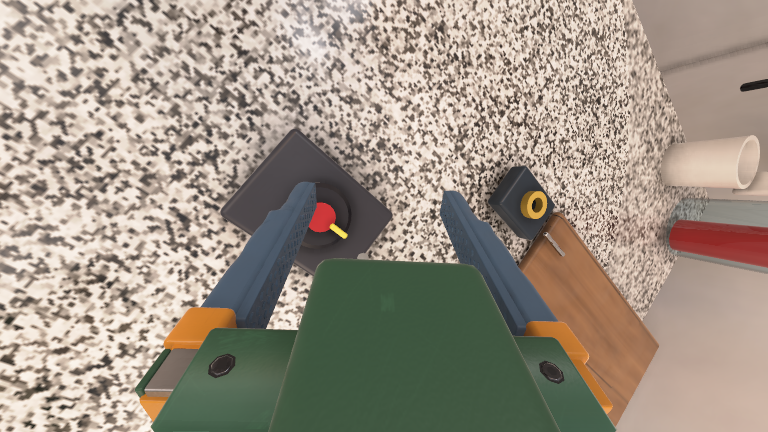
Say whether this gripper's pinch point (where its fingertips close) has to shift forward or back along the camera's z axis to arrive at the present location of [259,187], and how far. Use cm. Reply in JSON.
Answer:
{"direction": "forward", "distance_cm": 6.2}

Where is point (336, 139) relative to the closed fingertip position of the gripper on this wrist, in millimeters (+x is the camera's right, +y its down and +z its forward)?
(-48, -70, 116)

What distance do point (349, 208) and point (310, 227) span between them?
0.040m

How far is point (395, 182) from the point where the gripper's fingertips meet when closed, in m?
0.152

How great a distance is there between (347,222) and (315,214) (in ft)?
0.103

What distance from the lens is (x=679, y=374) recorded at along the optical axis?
586 mm

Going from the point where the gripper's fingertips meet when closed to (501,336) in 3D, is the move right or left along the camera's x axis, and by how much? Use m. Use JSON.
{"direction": "right", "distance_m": 0.019}

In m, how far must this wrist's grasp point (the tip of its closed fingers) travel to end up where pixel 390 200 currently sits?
0.150

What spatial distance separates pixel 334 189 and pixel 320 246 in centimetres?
5.3

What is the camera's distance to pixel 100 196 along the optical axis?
219 millimetres

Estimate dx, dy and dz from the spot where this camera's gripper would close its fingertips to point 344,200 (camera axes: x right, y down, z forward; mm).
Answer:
(-33, -3, 78)

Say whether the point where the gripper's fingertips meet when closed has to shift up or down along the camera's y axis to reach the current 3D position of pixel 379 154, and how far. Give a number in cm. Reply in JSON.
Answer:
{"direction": "up", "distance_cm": 5.9}

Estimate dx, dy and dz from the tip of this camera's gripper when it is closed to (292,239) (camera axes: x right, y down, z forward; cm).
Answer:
(-3.7, 2.1, -5.3)

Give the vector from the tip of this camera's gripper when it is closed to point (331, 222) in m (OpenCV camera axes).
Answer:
(-0.044, 0.017, 0.070)

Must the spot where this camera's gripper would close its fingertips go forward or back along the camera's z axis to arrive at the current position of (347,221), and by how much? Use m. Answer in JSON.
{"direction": "forward", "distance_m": 0.081}

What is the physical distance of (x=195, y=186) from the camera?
243 mm

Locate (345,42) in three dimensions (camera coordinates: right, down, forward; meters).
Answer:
(-0.039, -0.177, 0.275)

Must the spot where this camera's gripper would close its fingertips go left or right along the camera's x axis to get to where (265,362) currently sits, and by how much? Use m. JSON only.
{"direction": "left", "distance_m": 0.021}

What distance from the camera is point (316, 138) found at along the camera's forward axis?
27.7cm

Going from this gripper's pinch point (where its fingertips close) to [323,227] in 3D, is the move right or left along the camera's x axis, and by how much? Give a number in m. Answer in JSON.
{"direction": "left", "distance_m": 0.050}
